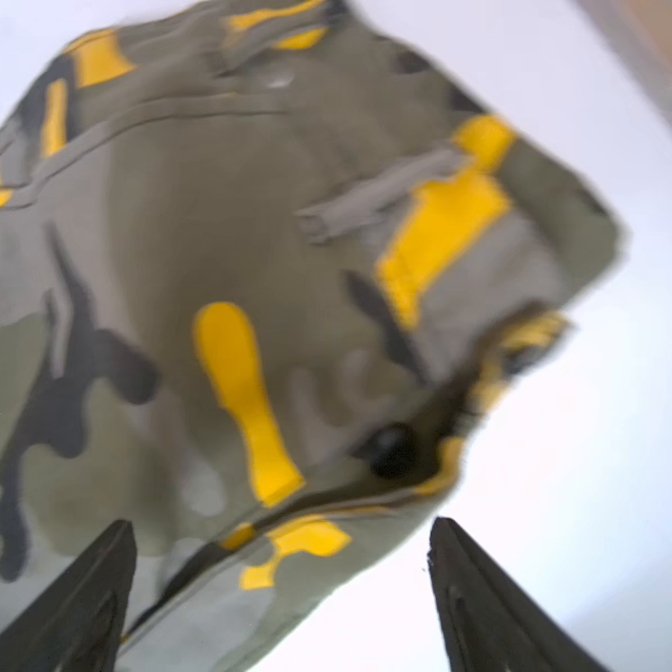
How far does the hand need to go straight ahead to be even with the fabric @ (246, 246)?
87 millimetres from the fingertips.
gripper cam: up or down to line up with the fabric?
I'd say up.
Which way, and how far, should the hand shift sideways to be centered on the fabric?
Should be 12 millimetres left.
